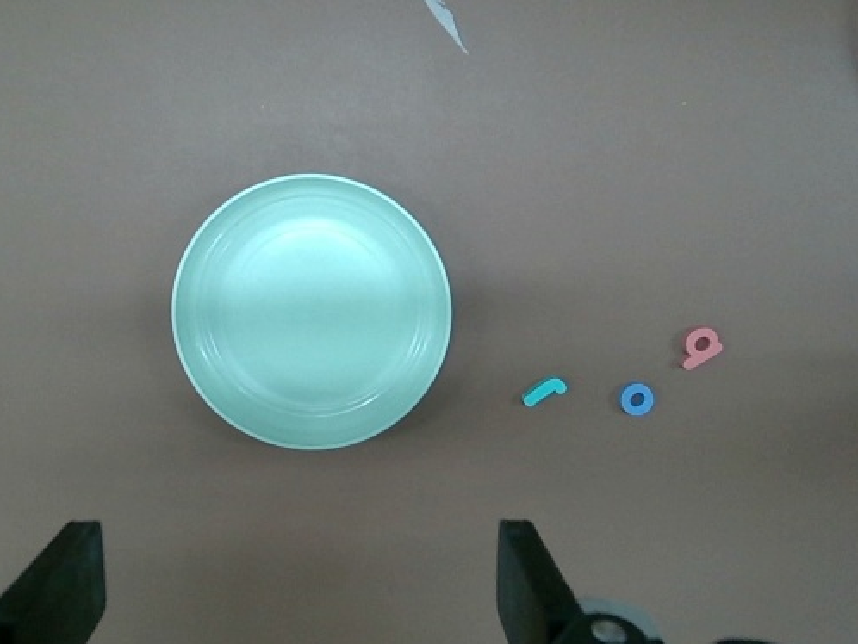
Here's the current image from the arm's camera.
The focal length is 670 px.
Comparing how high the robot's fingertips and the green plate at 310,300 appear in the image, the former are lower.
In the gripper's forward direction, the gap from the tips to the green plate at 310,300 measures 33 cm.
